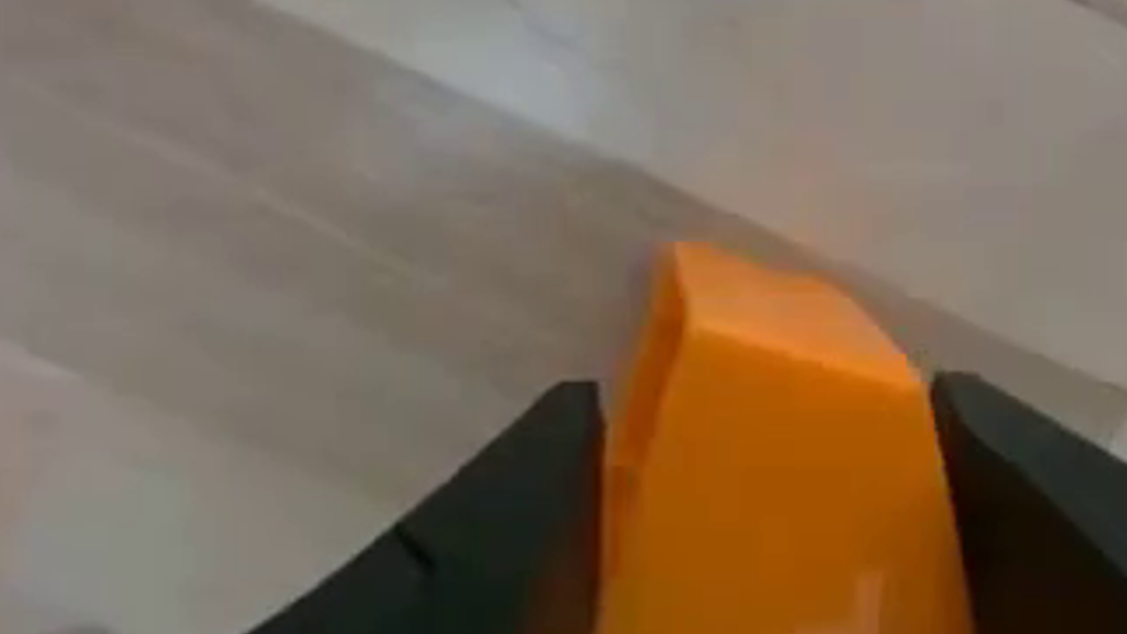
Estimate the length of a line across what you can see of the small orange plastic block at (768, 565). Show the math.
Real size ≈ 2.8 cm
Edges: (607, 565), (957, 565)
Apparent size = 957 - 607 = 350 px
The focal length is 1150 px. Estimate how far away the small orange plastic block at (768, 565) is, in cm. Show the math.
Depth = focal length * real size / apparent size = 1150 * 2.8 / 350 = 9.2 cm
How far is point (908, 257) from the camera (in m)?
0.117
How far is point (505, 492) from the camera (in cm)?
8.1
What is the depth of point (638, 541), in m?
0.088
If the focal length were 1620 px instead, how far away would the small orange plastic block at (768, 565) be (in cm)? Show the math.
Depth = focal length * real size / apparent size = 1620 * 2.8 / 350 = 13.0 cm
